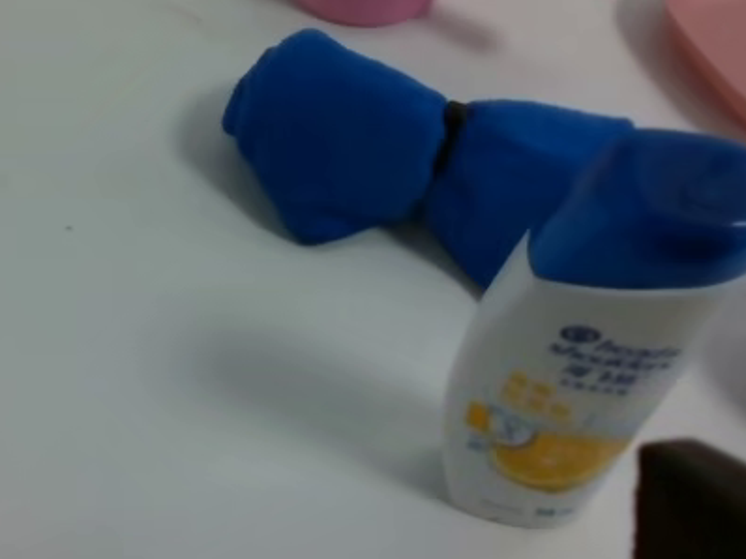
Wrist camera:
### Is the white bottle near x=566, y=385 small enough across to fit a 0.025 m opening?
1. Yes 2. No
2

